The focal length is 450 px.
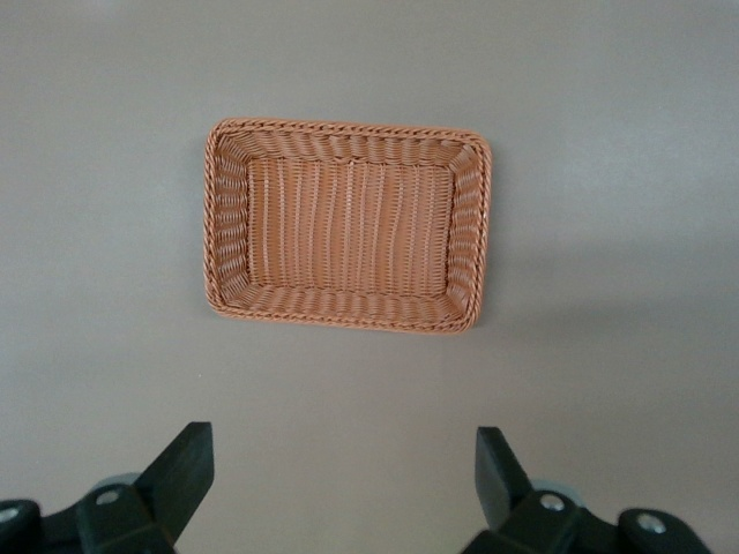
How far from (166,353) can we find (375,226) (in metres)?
0.351

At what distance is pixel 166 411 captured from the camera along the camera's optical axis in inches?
25.64

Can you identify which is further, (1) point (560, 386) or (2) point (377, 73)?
(1) point (560, 386)

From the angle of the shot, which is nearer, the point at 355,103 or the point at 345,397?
the point at 355,103

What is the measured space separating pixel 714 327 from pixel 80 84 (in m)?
0.912

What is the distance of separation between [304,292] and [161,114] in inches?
12.06

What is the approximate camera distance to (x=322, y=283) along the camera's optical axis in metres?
0.613

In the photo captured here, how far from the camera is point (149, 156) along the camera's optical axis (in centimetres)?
60.4

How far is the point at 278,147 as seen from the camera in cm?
57.0

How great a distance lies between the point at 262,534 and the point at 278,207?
0.488 metres

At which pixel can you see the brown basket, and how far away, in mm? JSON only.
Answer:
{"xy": [348, 317], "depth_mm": 566}

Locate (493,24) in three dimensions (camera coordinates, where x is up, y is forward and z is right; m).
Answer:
(0.325, 0.561, 0.152)

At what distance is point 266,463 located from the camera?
654 millimetres

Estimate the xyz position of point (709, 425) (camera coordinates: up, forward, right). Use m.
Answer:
(-0.198, 0.612, 0.464)

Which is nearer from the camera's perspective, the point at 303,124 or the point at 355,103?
the point at 303,124

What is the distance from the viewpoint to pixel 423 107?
0.578m

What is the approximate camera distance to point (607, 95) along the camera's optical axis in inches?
22.24

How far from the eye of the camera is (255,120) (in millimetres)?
535
